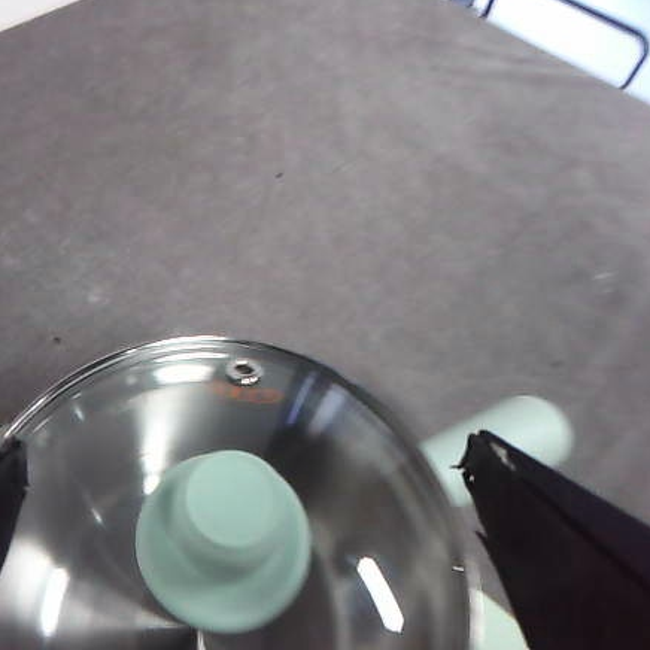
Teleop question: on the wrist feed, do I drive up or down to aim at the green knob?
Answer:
Shift down.
